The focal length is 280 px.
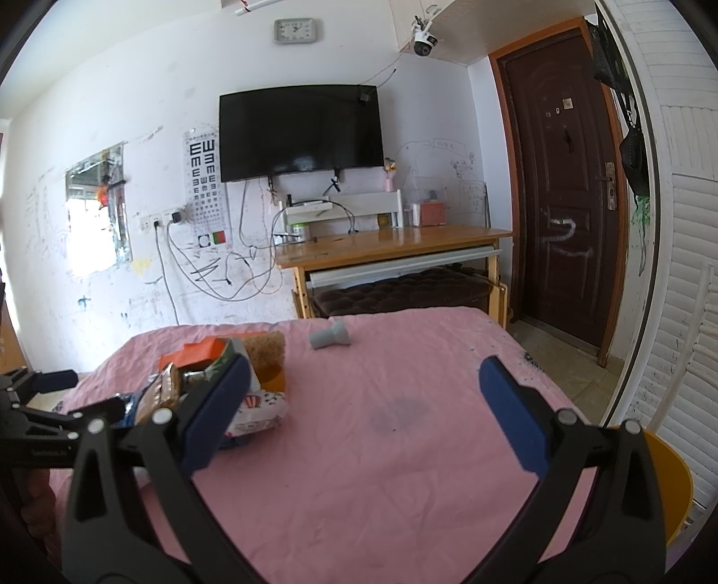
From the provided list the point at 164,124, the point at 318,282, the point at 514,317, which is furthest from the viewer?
the point at 514,317

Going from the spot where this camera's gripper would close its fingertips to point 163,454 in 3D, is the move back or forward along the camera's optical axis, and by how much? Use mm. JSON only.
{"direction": "back", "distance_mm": 85}

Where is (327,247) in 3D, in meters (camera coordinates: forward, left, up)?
(1.241, 0.161, 0.165)

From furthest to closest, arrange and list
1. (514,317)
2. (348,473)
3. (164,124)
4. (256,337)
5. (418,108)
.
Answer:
(514,317)
(418,108)
(164,124)
(256,337)
(348,473)

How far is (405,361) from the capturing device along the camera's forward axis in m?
0.280

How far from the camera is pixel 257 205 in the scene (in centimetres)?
149.0

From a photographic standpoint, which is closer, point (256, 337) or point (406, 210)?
point (256, 337)

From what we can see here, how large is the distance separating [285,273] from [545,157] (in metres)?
1.855

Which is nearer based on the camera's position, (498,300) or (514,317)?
(498,300)

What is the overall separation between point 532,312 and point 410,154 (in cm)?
144.4

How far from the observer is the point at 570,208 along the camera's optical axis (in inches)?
51.81

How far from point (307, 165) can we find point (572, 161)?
161.9 centimetres

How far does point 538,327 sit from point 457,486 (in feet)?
6.635

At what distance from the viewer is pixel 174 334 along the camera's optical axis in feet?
1.189

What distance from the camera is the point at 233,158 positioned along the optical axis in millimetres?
1336

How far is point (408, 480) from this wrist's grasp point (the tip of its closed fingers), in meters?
0.091

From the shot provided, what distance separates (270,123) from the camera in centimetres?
134.8

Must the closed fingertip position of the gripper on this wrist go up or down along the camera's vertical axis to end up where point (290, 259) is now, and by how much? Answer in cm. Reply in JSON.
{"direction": "up", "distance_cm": 13.0}

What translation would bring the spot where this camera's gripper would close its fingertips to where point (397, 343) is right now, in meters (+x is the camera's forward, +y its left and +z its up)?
(0.190, -0.039, -0.034)

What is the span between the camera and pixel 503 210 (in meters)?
1.852

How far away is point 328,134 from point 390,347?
152.2 centimetres

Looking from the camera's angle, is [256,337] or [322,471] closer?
[322,471]

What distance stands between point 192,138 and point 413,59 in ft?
5.354

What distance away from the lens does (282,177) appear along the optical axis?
4.909ft

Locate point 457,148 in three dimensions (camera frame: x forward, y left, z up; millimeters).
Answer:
(1813, -707, 1012)

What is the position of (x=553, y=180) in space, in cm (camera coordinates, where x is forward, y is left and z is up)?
(138.5, -123.0, 66.7)

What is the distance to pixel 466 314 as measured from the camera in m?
0.368
